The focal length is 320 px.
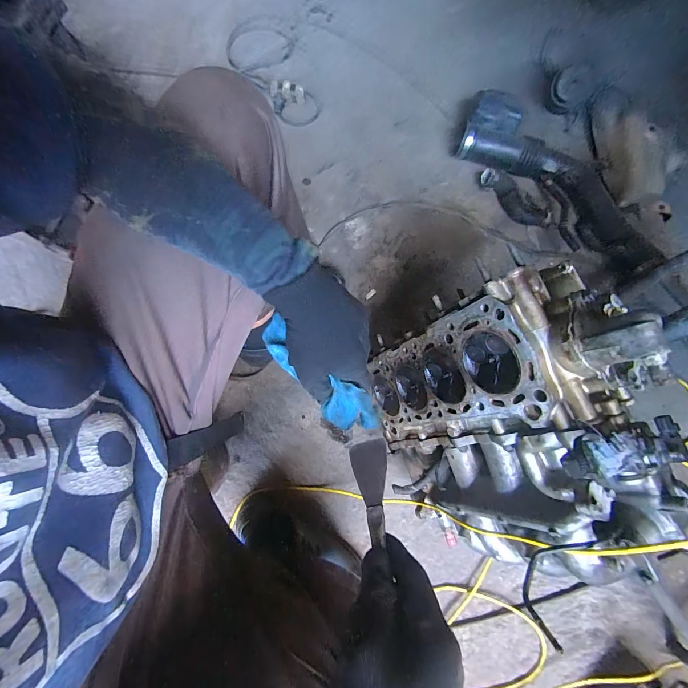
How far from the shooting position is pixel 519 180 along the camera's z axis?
829 millimetres

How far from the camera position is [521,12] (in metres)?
0.92

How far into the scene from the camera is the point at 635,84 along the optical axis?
2.697ft

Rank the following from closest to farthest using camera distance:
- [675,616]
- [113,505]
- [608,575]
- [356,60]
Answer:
[113,505]
[608,575]
[675,616]
[356,60]

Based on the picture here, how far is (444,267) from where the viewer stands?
78.3cm

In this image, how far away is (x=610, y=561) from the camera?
0.37 meters

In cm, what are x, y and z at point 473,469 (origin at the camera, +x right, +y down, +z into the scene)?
(19.9, 19.3, 49.7)

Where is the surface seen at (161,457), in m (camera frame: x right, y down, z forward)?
(-0.187, 0.116, 0.332)

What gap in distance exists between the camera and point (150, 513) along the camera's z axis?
307mm

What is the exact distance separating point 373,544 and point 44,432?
24.8 centimetres

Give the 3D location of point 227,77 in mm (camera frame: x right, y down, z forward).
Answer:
(-115, -263, 319)

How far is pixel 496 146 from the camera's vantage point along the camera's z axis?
31.89 inches

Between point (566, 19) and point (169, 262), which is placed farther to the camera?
point (566, 19)

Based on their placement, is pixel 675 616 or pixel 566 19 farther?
pixel 566 19

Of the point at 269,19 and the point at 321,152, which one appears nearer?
the point at 321,152

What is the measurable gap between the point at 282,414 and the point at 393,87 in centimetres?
95.5

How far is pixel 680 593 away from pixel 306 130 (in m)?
1.36

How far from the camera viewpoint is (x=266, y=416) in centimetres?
70.5

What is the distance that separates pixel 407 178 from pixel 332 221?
233 millimetres

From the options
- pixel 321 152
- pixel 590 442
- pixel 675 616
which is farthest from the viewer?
pixel 321 152

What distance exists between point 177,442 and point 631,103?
1.26 metres

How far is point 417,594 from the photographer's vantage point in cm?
23.4

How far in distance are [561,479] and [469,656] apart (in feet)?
1.76
